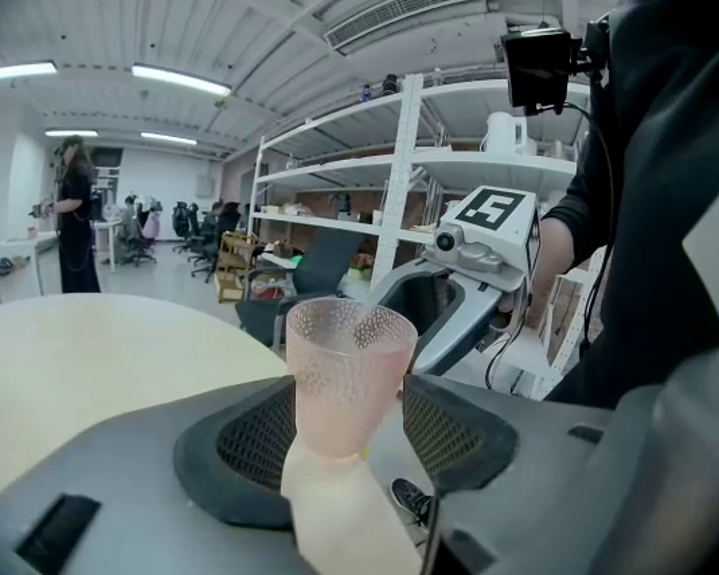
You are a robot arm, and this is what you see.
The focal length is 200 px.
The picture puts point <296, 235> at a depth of 2.72 meters.
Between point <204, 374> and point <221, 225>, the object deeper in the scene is point <221, 225>.
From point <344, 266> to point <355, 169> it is 0.83 meters.
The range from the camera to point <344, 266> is 1.12 meters.
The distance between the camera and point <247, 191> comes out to 2.92 meters.
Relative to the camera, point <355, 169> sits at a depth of 1.40 meters.
